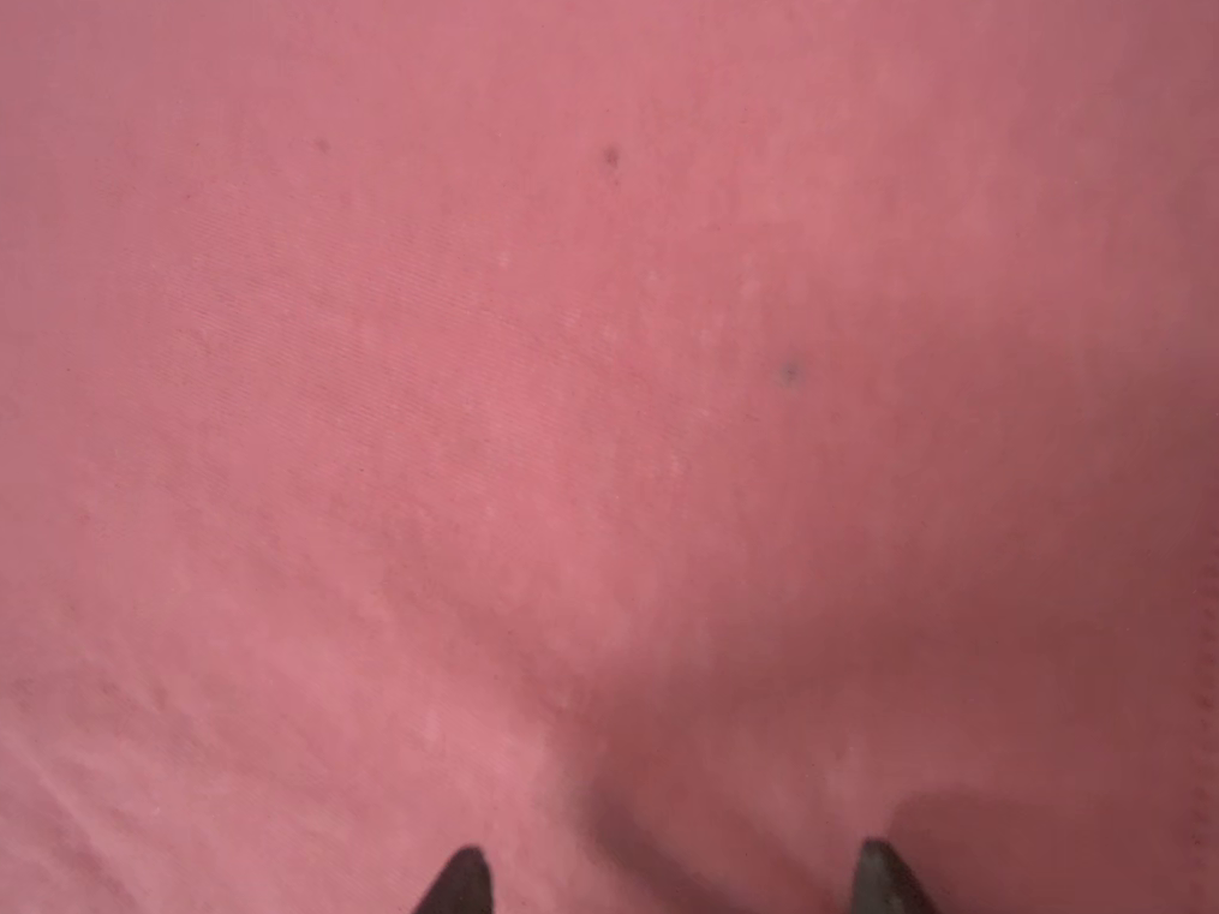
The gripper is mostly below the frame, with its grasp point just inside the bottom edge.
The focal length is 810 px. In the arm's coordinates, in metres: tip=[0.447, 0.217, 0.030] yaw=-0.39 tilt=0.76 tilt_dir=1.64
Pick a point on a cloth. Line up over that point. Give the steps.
Cloth: at (646, 302)
Spot straight below the gripper: (702, 858)
Error right in the picture ≈ -0.006 m
Error up in the picture ≈ 0.070 m
Picture right, in the arm's axes = (cos(yaw), sin(yaw)) = (cos(-0.39), sin(-0.39)) = (0.925, -0.380)
Picture up, in the arm's axes = (-sin(yaw), cos(yaw)) = (0.380, 0.925)
Move = error right × picture right + error up × picture up = -0.006 × (0.925, -0.380) + 0.070 × (0.380, 0.925) = (0.021, 0.067) m
Target = tip + move = (0.447, 0.217) + (0.021, 0.067) = (0.468, 0.284) m
Length of the move = √(0.021² + 0.067²) = 0.070 m
Lined up already (within 0.02 m)? 0.070 ≥ 0.02, so no
